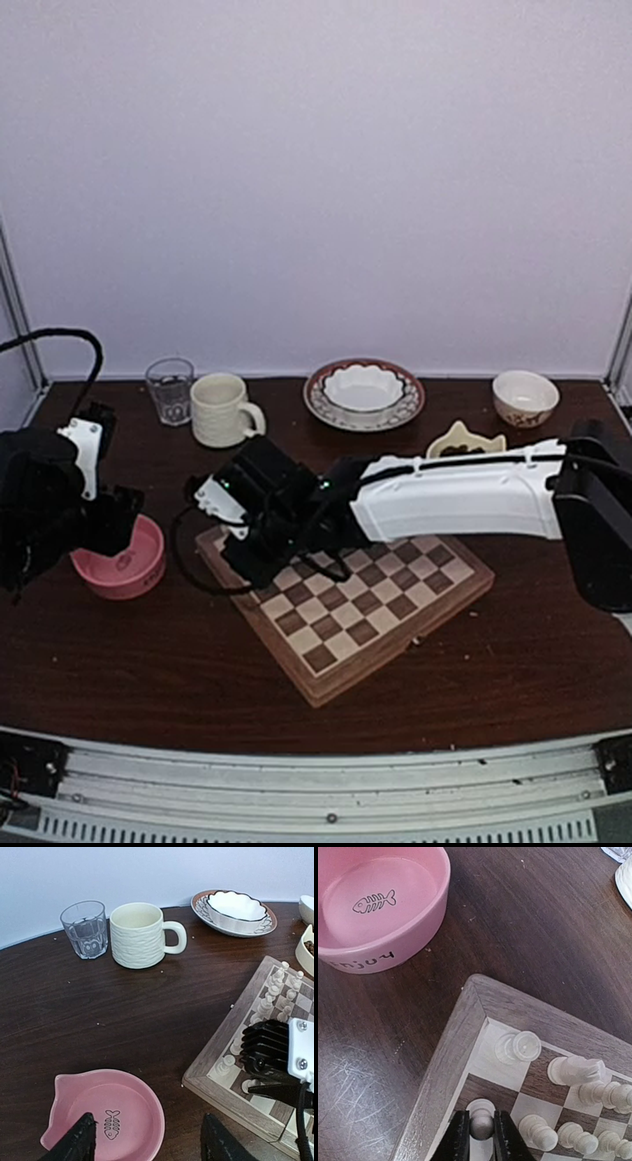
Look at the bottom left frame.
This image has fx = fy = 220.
Which is nearer to us in this shot, the cream mug seen at <137, 934> or the patterned plate seen at <201, 909>?
=> cream mug
What's the cream mug seen at <137, 934>'s width? Give it in centimetres.
=> 12.6
What distance separates the pink bowl seen at <121, 1105> from the camera? Give it in centimetres.
=> 24.8
